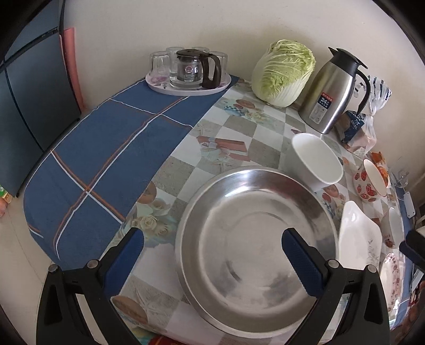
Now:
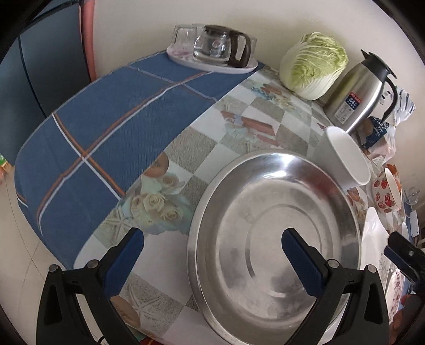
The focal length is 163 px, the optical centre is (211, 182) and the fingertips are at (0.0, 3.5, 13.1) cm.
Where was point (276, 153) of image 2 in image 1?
[243, 170]
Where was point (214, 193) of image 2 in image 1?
[191, 212]
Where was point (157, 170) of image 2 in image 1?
[148, 197]
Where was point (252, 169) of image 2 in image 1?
[223, 187]
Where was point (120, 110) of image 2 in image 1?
[111, 146]
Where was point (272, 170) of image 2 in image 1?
[242, 185]
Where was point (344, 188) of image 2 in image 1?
[315, 189]
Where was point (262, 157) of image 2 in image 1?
[231, 176]
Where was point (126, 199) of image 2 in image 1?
[126, 222]
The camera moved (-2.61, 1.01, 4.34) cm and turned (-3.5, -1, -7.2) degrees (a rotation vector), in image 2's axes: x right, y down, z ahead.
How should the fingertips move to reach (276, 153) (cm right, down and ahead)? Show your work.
Same point in image 1: (243, 170)
Lens distortion: too large to triangulate
Depth by eye ≈ 18.2 cm
Right of the camera ≈ 7.7 cm
Down from the camera ≈ -3.5 cm
Offset = (right, down, depth) - fingertips = (7.7, -3.5, 18.2) - (0.0, 3.5, 13.1) = (7.7, -7.0, 5.1) cm
Is that point where the fingertips would close? no
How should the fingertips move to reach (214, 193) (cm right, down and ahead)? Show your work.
Same point in image 1: (191, 212)
Lens distortion: small
Without the rotation = (191, 212) rotated by (3.5, 1, 7.2) degrees = (191, 199)
Parallax in x = 191 - 214 = -23 px
Pixels from centre = 191 - 211 = -20 px
Depth = (focal length * move right - pixels from centre * move ahead) / parallax = (163 * (-2.61) - (-20) * 4.34) / (-23) = (-425.43 - (-86.8)) / (-23) = -338.63 / (-23) = 14.7 cm
Right of the camera = (x - centre x) * depth / focal length = (214 - 211) * 14.7 / 163 = 0.3 cm
Down from the camera = (y - centre y) * depth / focal length = (193 - 182) * 14.7 / 163 = 1.0 cm
Offset = (right, down, depth) - fingertips = (0.3, 1.0, 14.7) - (0.0, 3.5, 13.1) = (0.3, -2.5, 1.6) cm
Is that point where the fingertips would close? no
